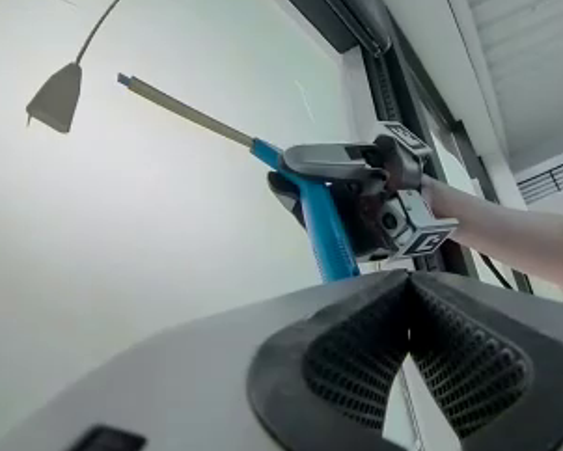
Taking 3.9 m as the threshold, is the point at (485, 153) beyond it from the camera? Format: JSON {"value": false}
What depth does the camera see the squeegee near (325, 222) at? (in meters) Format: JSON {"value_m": 0.238}
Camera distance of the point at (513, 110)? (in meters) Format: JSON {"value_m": 1.959}
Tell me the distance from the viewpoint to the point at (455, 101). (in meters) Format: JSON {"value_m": 1.611}
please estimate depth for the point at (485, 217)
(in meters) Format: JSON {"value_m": 0.258}
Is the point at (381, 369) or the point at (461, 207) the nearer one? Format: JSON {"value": "point at (381, 369)"}
